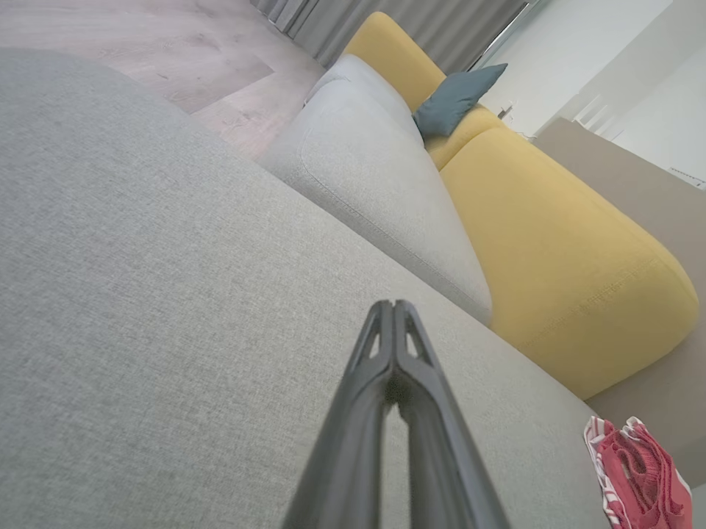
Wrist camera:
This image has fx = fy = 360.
lens-to-garment near 636,477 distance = 38.1 cm
the point at 573,99 observed depth = 167.3 cm
the garment near 636,477 distance from the blue pillow near 457,100 = 176.0 cm
the blue pillow near 457,100 camera distance = 176.5 cm
the point at 503,27 distance from lens = 316.5 cm
